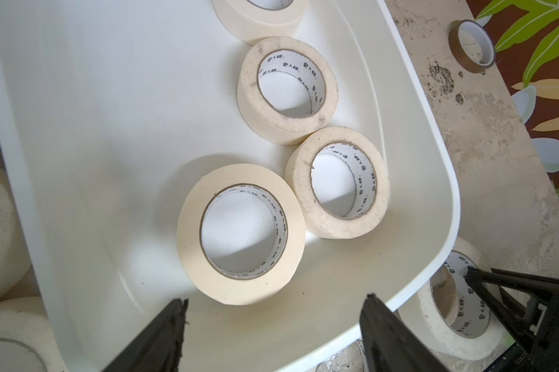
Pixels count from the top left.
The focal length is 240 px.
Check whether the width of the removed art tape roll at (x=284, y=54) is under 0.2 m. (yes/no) yes
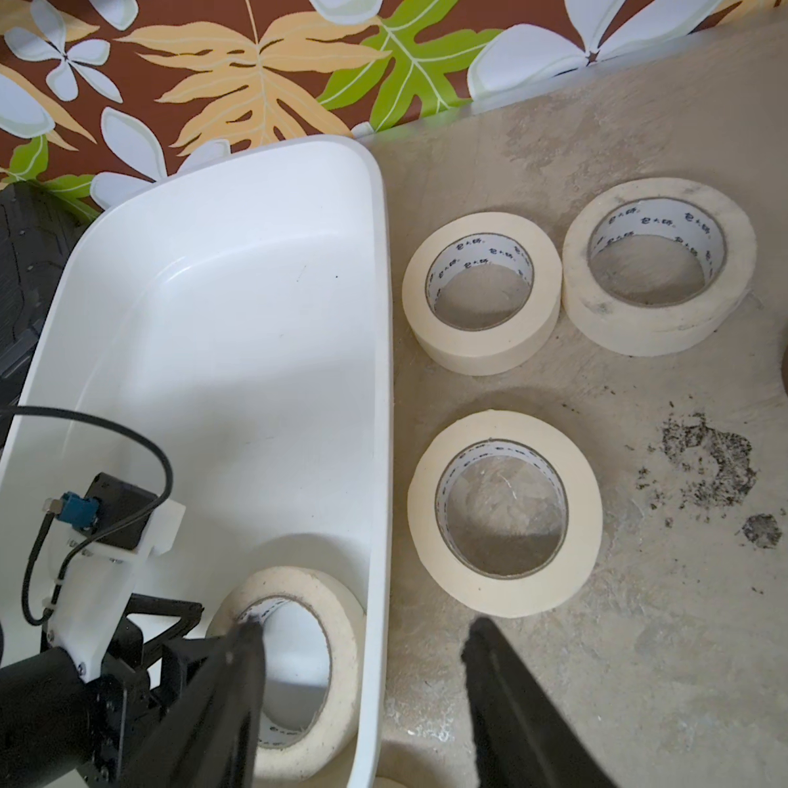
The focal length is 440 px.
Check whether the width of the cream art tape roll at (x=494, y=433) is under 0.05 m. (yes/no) no
